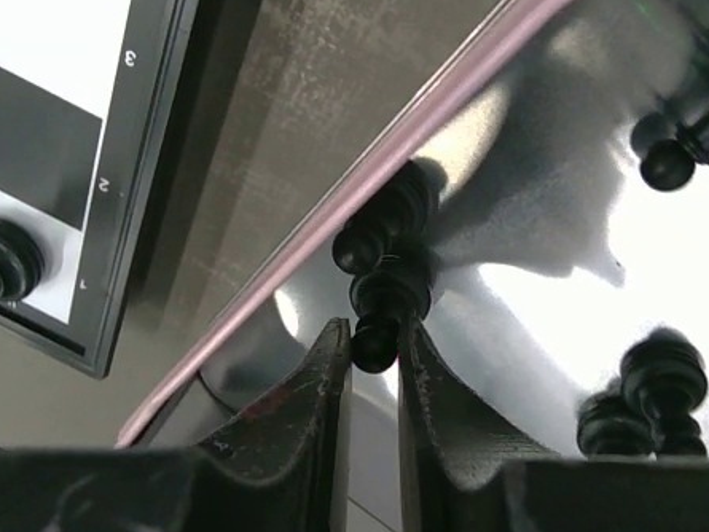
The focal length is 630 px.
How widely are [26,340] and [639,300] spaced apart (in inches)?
7.02

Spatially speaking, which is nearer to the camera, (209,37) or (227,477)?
(227,477)

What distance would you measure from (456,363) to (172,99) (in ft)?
0.338

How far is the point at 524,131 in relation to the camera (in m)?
0.141

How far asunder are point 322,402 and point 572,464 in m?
0.063

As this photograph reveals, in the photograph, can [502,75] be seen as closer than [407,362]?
No

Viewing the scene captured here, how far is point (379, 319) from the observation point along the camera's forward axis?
14.5 centimetres

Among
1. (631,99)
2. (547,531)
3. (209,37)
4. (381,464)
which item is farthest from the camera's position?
(381,464)

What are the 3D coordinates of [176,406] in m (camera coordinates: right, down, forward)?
(-0.062, 0.049, 0.223)

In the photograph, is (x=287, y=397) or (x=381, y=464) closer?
(x=287, y=397)

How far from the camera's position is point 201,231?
7.27 inches

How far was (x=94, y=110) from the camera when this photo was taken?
0.149 metres

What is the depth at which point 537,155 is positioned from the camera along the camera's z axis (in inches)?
5.62

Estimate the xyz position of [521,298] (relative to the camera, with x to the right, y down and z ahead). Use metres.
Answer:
(0.044, 0.009, 0.163)

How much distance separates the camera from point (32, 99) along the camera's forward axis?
0.152 meters

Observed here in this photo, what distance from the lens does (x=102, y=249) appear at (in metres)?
0.171

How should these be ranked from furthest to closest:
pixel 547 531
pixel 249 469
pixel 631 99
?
1. pixel 631 99
2. pixel 249 469
3. pixel 547 531

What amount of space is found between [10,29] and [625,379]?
172 mm

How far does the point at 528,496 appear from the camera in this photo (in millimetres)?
33

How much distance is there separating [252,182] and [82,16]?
0.185ft

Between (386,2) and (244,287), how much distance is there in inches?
3.60

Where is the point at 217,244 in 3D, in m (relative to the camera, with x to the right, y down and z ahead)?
(-0.040, -0.006, 0.186)

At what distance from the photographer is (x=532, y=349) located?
0.557 feet
